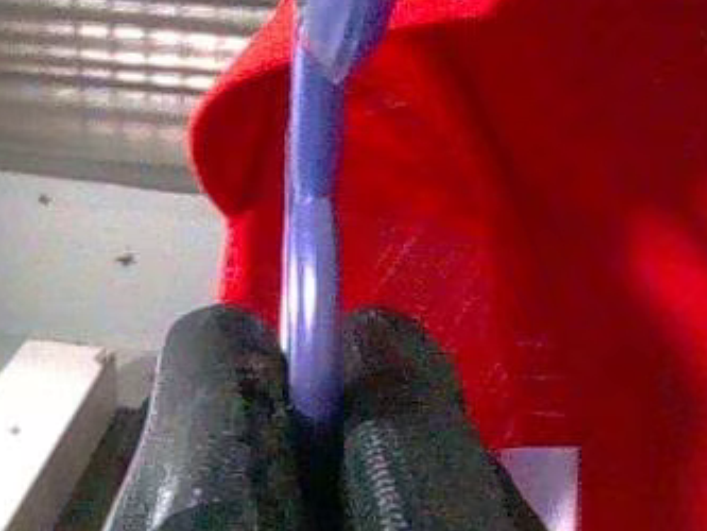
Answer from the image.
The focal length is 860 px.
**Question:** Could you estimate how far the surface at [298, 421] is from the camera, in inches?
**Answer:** Roughly 2.9 in from the viewpoint.

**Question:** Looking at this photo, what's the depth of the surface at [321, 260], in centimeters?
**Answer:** The depth is 7.7 cm.

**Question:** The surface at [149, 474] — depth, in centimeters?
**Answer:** 6.4 cm or so.

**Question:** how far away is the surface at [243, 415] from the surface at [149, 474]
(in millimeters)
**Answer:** Close to 9 mm.

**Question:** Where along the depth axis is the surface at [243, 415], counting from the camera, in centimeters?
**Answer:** Looks like 6.8 cm.

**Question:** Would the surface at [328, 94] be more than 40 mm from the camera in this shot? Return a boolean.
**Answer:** True

